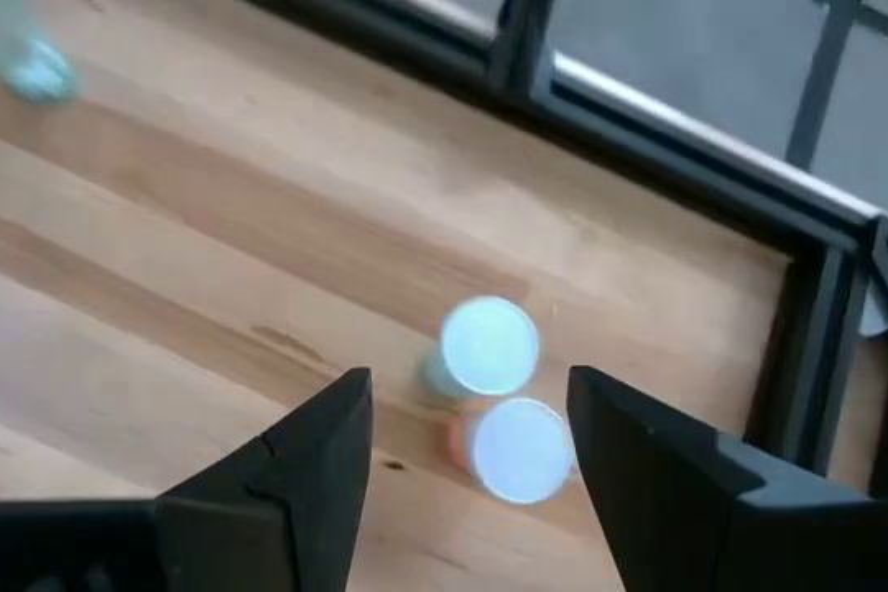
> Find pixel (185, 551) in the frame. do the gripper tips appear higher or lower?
Higher
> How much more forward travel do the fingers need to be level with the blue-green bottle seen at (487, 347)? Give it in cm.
2.9cm
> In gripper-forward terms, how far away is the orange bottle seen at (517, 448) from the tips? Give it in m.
0.017m
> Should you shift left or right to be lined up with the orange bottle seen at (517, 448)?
Right
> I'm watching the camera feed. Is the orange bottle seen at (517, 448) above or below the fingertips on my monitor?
Below
